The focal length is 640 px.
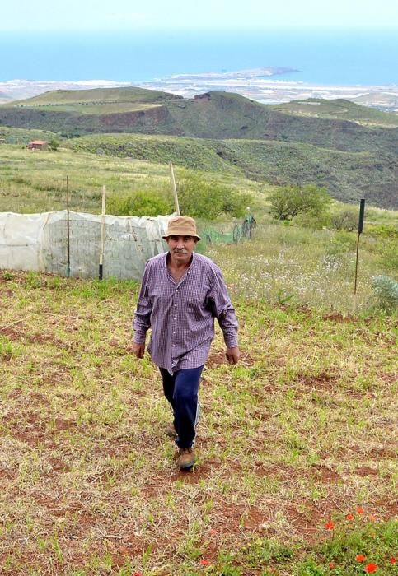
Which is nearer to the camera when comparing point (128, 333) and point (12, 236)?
point (128, 333)

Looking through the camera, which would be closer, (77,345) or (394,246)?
(77,345)

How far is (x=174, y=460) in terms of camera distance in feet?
14.7

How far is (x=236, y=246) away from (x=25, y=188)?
46.1 feet

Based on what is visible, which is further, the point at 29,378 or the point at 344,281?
the point at 344,281

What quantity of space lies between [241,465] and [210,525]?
77 centimetres

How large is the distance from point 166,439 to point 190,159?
54054 mm

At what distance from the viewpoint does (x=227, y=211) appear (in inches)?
963

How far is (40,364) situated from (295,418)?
8.39 ft

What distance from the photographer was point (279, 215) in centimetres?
2809

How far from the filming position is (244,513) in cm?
385

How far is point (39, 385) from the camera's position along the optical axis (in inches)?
227

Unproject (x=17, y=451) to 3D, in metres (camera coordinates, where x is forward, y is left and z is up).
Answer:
(4.55, 1.29, -1.17)

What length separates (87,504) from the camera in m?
3.92

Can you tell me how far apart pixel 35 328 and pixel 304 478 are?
3987 mm

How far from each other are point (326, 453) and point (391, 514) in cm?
85

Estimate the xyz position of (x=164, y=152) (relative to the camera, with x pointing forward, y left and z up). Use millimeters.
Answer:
(57781, 3136, 12282)

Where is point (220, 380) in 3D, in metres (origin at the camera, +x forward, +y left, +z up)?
(6.01, -0.20, -0.87)

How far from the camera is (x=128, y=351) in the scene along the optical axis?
6.66 meters

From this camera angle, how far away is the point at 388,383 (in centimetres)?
611

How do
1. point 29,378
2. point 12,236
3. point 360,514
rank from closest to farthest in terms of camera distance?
1. point 360,514
2. point 29,378
3. point 12,236

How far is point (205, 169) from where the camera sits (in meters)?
54.1

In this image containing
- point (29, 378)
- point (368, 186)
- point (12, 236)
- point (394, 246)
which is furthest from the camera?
point (368, 186)
